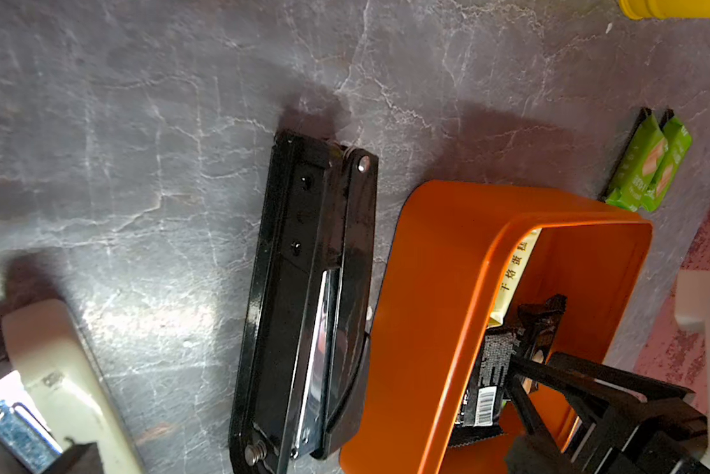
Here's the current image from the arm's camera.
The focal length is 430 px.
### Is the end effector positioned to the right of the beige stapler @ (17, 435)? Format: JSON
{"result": true}

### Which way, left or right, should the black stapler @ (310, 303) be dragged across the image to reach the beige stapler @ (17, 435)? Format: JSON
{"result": "left"}

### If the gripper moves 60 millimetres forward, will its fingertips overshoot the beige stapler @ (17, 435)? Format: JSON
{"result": true}

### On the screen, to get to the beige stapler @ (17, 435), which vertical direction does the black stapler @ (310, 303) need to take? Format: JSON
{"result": "down"}

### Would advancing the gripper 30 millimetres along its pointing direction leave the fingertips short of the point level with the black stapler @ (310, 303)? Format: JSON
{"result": true}

